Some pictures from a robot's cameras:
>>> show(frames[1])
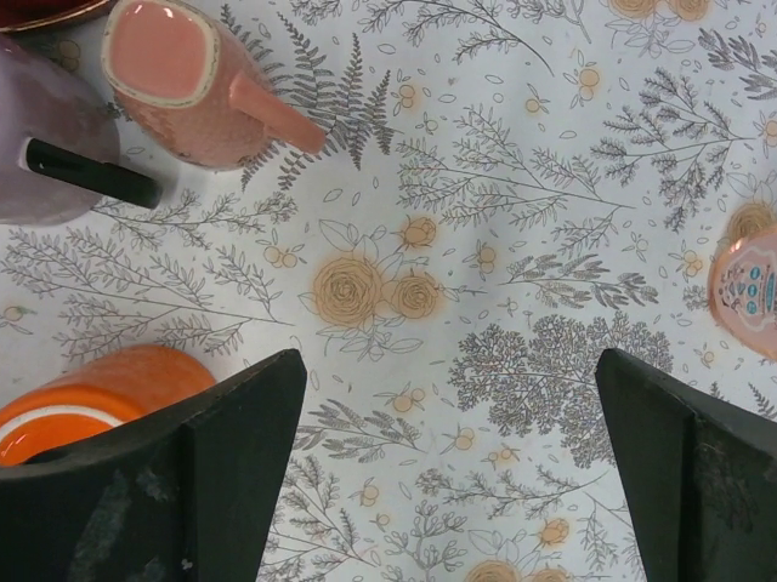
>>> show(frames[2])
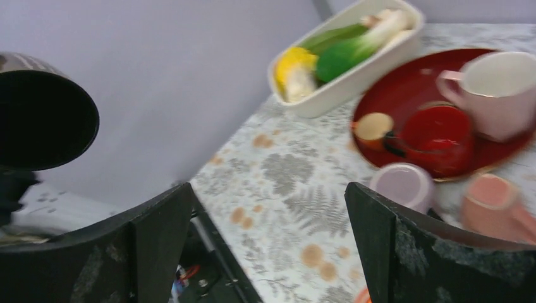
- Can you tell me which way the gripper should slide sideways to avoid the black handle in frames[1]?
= right
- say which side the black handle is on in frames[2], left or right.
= right
